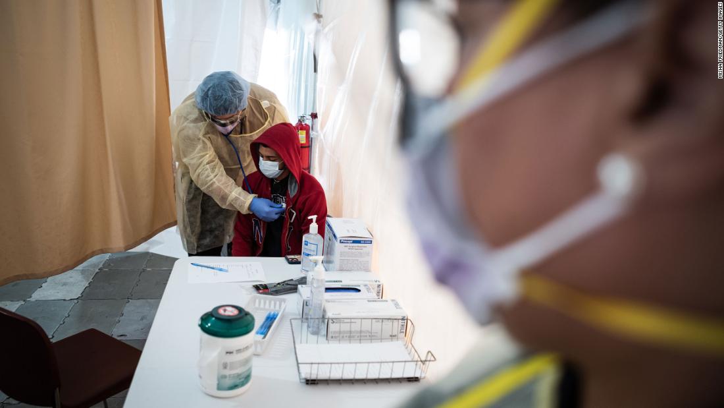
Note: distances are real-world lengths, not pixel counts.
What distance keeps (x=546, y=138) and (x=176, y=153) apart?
2743 mm

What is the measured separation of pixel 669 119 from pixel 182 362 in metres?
1.22

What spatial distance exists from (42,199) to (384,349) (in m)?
1.87

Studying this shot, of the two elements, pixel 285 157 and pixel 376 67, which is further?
pixel 285 157

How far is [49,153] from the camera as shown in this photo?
7.34 feet

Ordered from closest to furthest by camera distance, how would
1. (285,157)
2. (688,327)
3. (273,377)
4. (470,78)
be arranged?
1. (688,327)
2. (470,78)
3. (273,377)
4. (285,157)

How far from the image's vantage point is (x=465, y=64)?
369 millimetres

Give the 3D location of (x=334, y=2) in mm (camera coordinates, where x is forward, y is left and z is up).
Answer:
(2512, 142, 1041)

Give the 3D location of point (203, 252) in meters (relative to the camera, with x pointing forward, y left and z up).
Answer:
(2.97, 0.97, -0.29)

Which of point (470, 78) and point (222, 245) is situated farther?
point (222, 245)

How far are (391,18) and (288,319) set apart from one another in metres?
1.18

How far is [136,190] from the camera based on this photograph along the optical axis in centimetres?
296

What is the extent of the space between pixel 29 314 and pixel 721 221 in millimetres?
3279

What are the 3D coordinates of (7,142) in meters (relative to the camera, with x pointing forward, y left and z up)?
(2.04, 1.49, 0.26)

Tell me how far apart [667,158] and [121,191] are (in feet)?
9.65

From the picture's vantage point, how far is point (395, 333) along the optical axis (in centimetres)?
136

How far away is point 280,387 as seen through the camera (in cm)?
115

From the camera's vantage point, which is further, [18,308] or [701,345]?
[18,308]

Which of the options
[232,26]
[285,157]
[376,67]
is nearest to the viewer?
[376,67]

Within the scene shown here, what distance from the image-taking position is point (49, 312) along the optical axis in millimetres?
2795

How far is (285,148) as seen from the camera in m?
2.22

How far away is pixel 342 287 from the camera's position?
154 cm

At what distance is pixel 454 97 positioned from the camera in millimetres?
378
